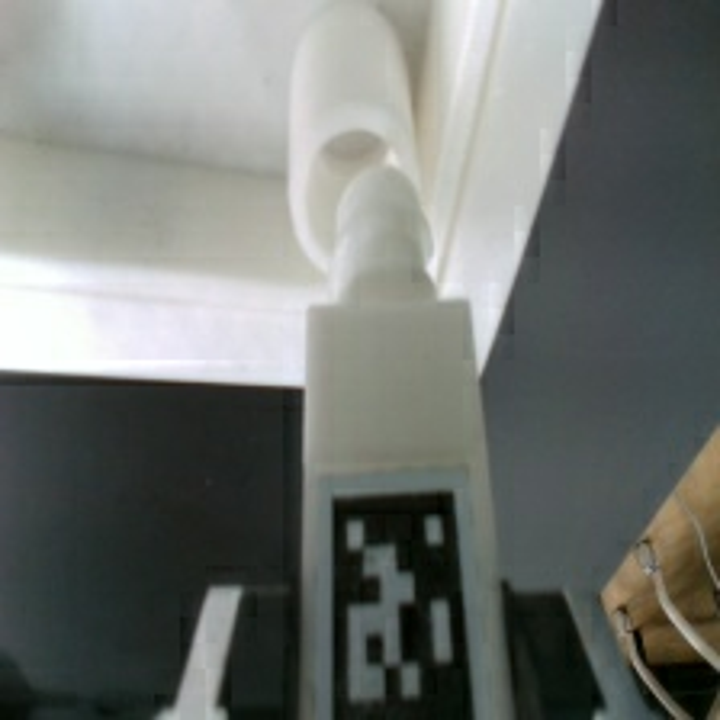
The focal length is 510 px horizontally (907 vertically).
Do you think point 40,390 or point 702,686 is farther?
point 702,686

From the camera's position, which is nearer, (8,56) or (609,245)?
(8,56)

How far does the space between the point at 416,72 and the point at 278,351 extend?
6.1 cm

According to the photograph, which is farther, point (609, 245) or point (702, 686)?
point (702, 686)

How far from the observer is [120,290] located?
137 mm

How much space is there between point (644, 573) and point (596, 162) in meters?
2.064

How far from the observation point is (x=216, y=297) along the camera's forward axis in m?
0.141

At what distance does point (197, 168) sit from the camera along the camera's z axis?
0.152 m

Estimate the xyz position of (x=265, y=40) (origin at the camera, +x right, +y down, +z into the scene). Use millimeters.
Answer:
(-27, -47, 136)

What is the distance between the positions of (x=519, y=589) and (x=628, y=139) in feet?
0.632

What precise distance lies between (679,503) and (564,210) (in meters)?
1.887

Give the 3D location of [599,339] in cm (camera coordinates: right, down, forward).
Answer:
(9.6, -0.4, 20.8)

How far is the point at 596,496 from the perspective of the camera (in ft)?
0.878

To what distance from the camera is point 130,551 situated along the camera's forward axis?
25.8 cm

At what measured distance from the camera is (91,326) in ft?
0.463

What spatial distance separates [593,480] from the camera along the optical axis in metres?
0.259

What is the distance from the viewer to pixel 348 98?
12.2 cm

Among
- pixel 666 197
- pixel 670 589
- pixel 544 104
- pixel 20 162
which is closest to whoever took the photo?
pixel 544 104

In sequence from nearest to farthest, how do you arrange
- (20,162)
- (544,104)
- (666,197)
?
(544,104) < (20,162) < (666,197)

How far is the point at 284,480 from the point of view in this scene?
23.8cm

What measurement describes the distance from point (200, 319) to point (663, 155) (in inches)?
5.89

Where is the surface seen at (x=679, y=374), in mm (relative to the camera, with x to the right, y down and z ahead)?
(138, 5, 223)

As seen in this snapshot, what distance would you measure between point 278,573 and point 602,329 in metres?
0.179
